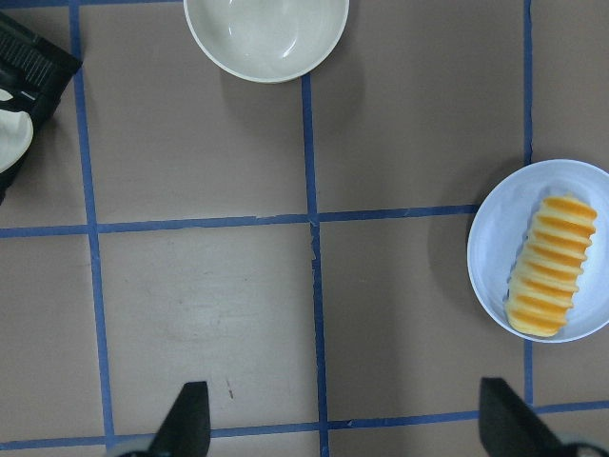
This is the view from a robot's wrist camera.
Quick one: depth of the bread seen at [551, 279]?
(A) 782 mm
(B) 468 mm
B

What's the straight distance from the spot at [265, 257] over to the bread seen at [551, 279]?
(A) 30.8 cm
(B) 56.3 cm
A

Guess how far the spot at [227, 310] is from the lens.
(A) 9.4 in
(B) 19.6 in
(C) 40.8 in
B

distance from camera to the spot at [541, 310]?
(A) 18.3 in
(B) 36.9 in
A

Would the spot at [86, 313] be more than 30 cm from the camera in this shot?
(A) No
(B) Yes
B

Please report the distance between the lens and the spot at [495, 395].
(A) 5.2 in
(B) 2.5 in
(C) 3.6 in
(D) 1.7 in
A

